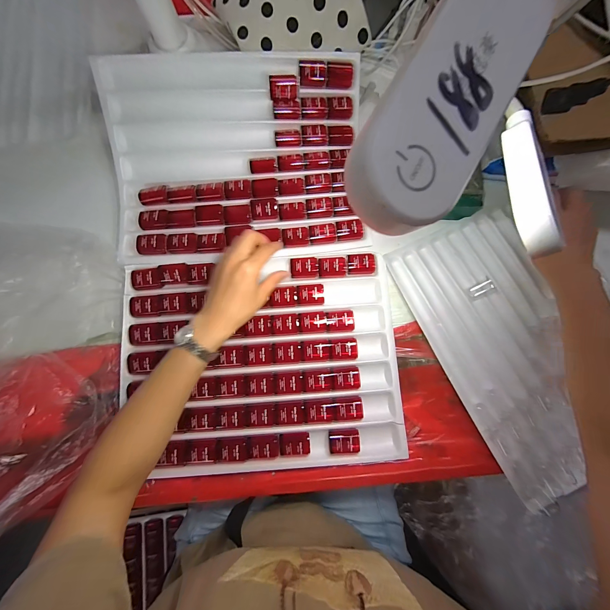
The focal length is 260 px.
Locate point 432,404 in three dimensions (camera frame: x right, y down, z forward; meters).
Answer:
(0.185, 0.144, 0.382)

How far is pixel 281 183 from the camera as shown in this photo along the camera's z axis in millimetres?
413

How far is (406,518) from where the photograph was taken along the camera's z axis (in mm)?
680

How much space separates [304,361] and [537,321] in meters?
0.352

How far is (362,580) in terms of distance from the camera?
238mm

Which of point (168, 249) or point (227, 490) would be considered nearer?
point (227, 490)

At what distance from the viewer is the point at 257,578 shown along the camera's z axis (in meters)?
0.223

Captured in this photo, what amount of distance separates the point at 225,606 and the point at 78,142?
651 mm

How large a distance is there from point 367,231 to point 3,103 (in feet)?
2.230

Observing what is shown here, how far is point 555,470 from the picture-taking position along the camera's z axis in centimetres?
34.3

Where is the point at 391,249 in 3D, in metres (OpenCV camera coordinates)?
(0.137, -0.088, 0.418)

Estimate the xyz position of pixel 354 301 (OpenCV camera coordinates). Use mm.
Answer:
(75, -5, 403)

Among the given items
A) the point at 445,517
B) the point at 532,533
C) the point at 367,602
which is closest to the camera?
the point at 367,602

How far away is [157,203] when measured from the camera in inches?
16.75

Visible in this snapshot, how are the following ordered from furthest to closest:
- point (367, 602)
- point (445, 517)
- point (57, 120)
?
point (445, 517) → point (57, 120) → point (367, 602)

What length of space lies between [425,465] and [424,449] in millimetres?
20

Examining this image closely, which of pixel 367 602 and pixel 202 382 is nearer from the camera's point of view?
pixel 367 602

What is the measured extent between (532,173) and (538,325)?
380 millimetres

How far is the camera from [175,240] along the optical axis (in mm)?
402

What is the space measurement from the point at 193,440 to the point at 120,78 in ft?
1.760

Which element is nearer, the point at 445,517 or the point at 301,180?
the point at 301,180

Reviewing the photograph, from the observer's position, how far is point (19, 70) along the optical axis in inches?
18.77

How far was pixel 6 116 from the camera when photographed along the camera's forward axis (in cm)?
46.2
